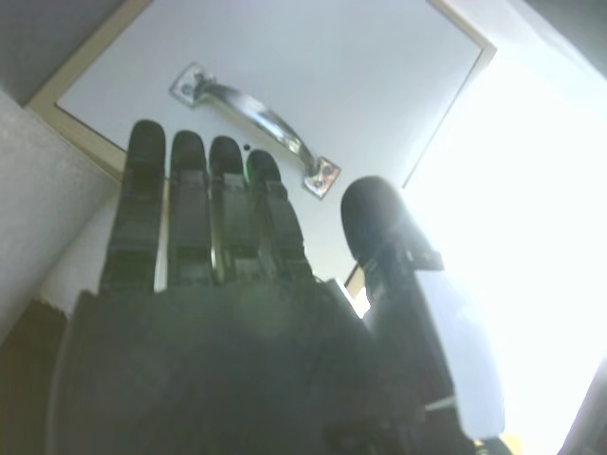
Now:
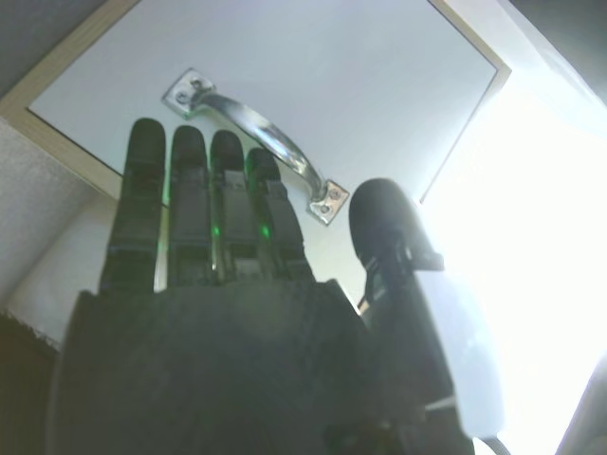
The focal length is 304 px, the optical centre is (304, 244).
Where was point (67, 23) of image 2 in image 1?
[87, 30]
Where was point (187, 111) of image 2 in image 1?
[191, 101]
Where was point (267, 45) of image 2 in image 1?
[261, 38]
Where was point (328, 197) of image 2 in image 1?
[321, 173]
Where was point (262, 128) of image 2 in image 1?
[259, 113]
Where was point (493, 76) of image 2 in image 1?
[478, 55]
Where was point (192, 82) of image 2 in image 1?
[195, 75]
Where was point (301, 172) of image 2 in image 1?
[295, 151]
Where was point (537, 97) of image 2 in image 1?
[538, 77]
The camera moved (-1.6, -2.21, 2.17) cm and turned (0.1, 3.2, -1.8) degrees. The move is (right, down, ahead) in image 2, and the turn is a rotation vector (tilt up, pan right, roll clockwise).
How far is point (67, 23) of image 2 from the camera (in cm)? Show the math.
Same point in image 1: (87, 30)
Lens distortion: too large to triangulate
Depth by eye ≈ 17.0 cm
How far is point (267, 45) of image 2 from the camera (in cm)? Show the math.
Same point in image 1: (261, 38)
Lens distortion: too large to triangulate
Depth by eye ≈ 21.6 cm
